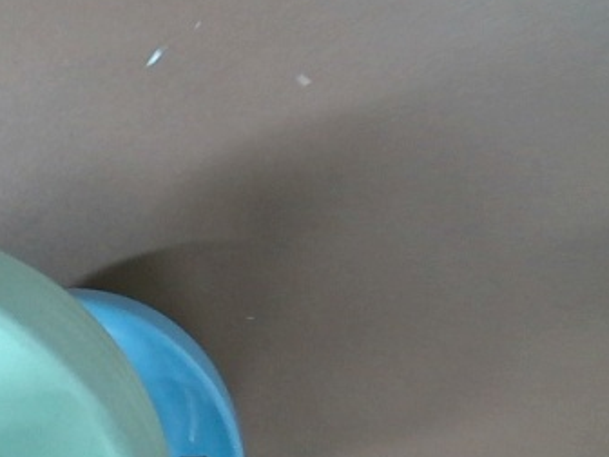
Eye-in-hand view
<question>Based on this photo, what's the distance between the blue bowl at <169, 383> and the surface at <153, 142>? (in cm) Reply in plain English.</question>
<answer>That's roughly 10 cm.</answer>
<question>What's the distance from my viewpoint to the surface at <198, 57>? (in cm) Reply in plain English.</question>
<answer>The depth is 27 cm.</answer>
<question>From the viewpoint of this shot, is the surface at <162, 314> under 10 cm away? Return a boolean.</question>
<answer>false</answer>
